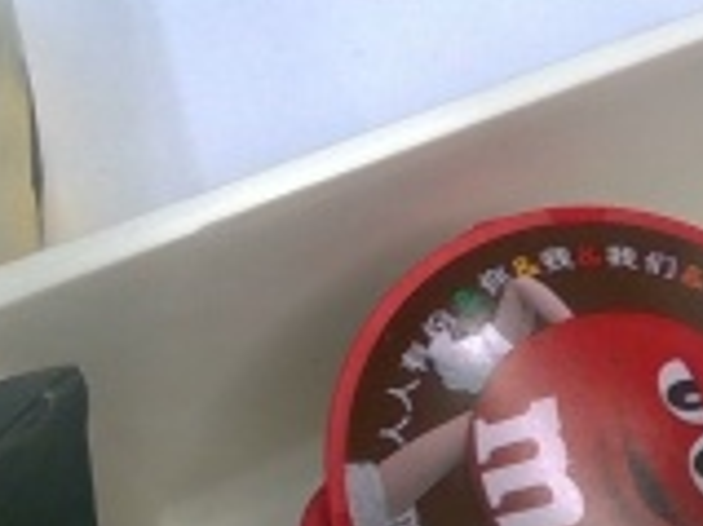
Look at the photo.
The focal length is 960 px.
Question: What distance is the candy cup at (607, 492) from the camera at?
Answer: 99 millimetres

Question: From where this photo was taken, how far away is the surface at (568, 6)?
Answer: 234 millimetres

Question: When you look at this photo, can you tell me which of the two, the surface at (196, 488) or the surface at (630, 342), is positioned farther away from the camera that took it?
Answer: the surface at (196, 488)

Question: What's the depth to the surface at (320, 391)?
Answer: 160 millimetres

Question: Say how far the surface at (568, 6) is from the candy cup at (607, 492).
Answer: 162 millimetres

